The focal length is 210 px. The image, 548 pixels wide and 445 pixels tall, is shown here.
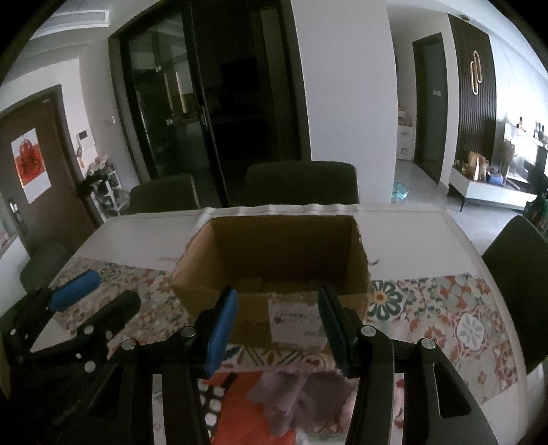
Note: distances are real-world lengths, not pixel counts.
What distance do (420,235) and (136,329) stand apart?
0.702 m

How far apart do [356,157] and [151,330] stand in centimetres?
141.7

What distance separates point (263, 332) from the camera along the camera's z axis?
256 mm

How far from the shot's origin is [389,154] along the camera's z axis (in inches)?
47.91

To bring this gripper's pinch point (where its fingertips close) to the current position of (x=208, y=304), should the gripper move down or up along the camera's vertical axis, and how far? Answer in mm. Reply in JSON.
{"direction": "down", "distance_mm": 46}

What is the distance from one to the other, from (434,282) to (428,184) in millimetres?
2651

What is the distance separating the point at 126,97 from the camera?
1.208 meters

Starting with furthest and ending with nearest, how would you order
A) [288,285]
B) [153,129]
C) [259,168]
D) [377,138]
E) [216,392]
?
[153,129]
[377,138]
[259,168]
[288,285]
[216,392]

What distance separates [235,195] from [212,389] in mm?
1692

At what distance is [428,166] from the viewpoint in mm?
2490

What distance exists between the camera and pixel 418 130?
2520mm

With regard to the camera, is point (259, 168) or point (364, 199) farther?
point (364, 199)

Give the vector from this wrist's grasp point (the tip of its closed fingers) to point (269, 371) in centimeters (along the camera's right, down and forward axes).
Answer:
(-1.1, 13.6, 10.0)

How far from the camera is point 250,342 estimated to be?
0.290 meters

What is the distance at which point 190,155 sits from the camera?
5.203 ft

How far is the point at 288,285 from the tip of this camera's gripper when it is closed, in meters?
0.268

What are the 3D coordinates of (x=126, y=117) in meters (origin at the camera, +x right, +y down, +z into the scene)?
(-1.337, -1.048, 1.300)

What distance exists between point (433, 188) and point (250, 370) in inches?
112.62

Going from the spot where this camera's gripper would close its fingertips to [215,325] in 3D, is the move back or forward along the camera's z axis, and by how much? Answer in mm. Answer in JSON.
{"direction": "back", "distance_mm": 45}

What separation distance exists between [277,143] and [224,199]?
0.680m

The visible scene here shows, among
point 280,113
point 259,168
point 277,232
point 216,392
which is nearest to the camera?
point 216,392

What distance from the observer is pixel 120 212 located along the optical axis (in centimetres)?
167.1

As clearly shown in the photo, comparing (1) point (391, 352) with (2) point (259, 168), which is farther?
(2) point (259, 168)

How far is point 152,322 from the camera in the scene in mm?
353

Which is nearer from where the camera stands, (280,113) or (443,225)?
(443,225)

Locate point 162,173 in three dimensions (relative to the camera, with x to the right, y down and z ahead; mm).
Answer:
(-1092, -592, 1730)

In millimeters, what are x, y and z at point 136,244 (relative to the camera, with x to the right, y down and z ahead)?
(-471, 28, 595)
